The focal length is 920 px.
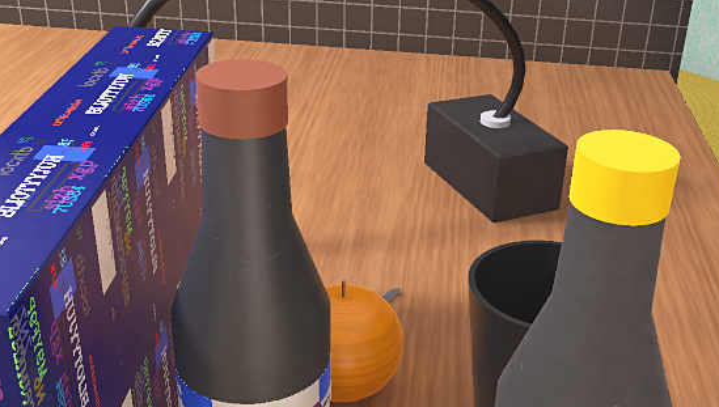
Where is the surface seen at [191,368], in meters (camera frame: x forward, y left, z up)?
(0.342, 0.061, -0.060)

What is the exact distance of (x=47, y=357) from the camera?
310mm

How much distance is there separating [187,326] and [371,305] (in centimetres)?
17.6

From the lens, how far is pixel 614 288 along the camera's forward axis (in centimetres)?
27.0

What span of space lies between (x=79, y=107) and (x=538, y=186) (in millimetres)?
389

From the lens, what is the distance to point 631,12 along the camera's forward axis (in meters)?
1.01

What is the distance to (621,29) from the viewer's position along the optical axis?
102.2 cm

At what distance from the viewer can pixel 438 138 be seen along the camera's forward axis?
30.09 inches

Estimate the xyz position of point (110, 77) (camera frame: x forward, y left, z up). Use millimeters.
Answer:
(455, 119, 60)

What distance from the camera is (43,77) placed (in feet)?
3.14

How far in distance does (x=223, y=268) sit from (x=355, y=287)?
0.635 feet

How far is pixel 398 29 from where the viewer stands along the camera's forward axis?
1.05 m

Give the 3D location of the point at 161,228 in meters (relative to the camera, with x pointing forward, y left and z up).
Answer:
(0.439, 0.092, -0.012)

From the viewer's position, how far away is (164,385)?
18.03 inches

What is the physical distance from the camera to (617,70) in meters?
1.03
